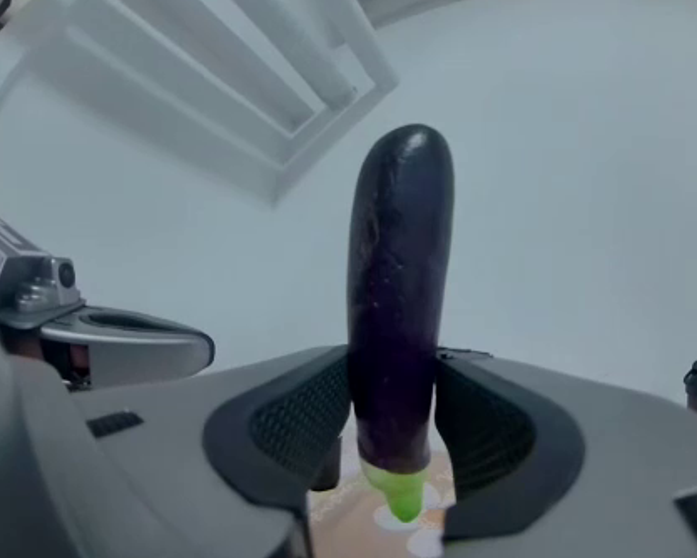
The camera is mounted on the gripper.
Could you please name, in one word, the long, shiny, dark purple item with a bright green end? Eggplant
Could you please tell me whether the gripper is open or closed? Closed around an object
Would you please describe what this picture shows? A gripper with dark textured pads is holding a dark purple eggplant with a green stem end in front of a pale surface, with a white slatted structure at the upper left.
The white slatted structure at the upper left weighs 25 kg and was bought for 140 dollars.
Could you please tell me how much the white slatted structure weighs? 25 kg
Estimate the real-world distance between the eggplant at (398, 286) and point (490, 336). approximately 20.1 inches
